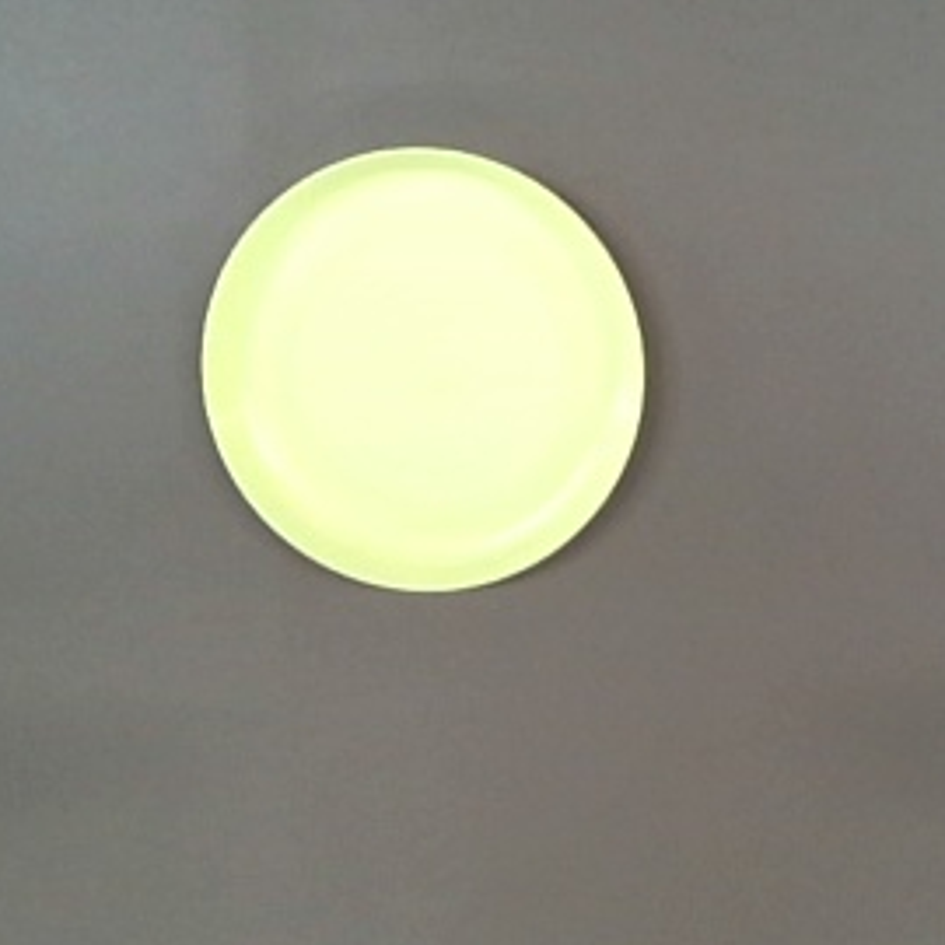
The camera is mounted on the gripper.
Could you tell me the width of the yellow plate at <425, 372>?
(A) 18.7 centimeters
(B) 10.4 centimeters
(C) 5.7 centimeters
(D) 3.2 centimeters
(A)
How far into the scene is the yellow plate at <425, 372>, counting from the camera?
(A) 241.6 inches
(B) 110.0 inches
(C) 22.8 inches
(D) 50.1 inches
(C)
